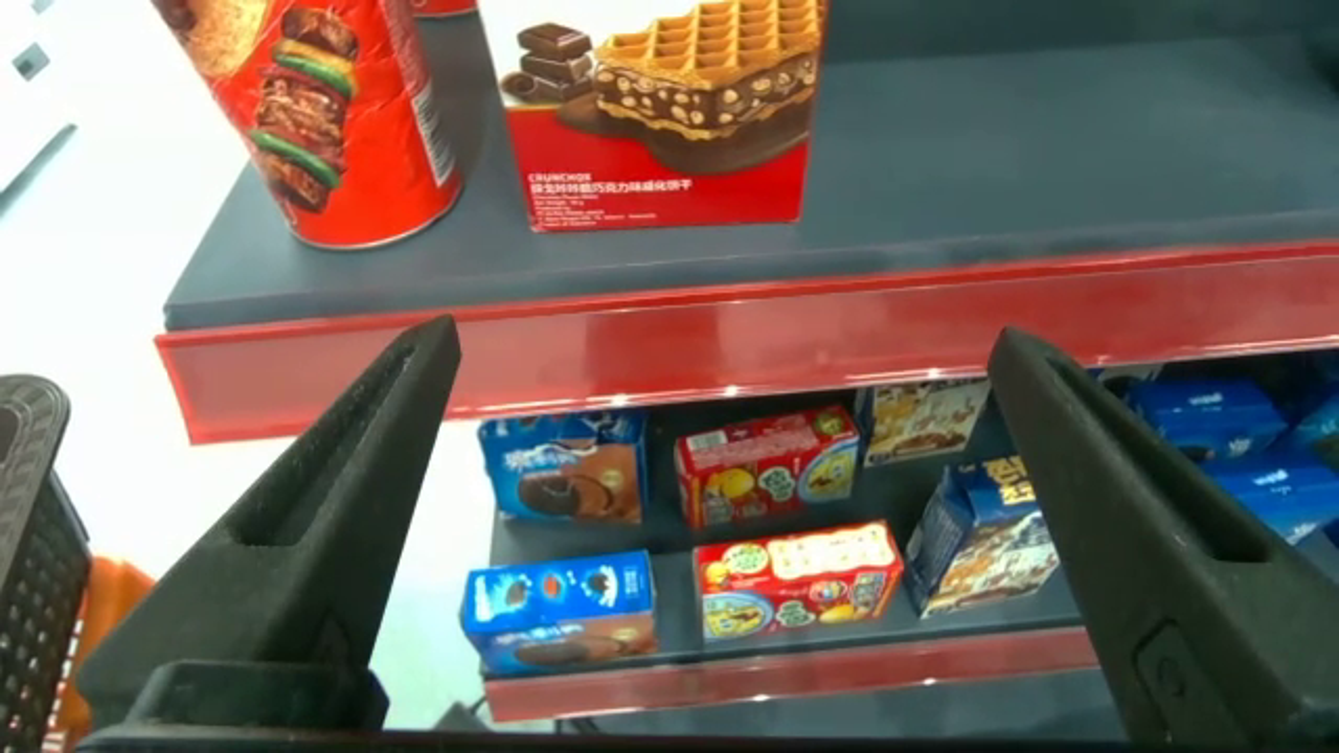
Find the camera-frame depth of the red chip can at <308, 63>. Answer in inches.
Approximately 7.8 inches.
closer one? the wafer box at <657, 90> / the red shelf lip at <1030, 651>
The wafer box.
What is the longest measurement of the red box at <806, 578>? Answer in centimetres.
It comes to about 14.4 centimetres.
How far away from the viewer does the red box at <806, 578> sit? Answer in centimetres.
Depth: 48.1 centimetres.
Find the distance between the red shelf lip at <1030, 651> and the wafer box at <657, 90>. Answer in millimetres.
About 522 millimetres.
